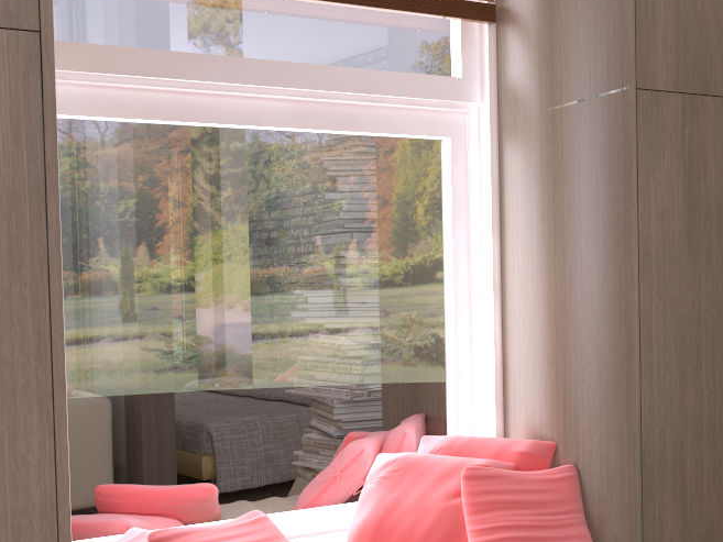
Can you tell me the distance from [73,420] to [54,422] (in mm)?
738

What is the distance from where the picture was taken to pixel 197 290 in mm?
2735

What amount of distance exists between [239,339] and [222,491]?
1.43 ft

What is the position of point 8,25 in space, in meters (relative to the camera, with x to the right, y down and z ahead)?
(-0.65, -0.45, 1.85)

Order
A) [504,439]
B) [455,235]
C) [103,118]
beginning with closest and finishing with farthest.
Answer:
[103,118]
[504,439]
[455,235]

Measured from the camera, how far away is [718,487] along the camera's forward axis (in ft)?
8.58

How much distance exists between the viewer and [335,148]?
2.93m

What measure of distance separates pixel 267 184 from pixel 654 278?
1.11 metres

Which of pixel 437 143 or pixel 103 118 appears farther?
pixel 437 143

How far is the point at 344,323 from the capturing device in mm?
2929

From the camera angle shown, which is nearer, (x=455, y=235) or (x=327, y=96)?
(x=327, y=96)

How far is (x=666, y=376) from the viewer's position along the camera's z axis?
100 inches

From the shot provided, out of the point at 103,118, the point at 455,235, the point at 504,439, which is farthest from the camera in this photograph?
the point at 455,235

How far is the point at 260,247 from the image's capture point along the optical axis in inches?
111

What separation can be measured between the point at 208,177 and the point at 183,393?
1.98ft

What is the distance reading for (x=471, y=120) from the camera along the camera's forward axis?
10.1ft

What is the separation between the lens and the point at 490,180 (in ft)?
9.94

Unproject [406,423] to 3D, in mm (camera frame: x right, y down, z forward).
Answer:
(140, 476, 3014)

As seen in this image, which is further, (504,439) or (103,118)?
(504,439)

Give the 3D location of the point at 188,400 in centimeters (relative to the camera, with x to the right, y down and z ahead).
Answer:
(-48, 36, 272)

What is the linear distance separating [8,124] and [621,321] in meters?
1.55

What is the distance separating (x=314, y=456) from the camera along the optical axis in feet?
9.44

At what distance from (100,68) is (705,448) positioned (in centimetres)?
189
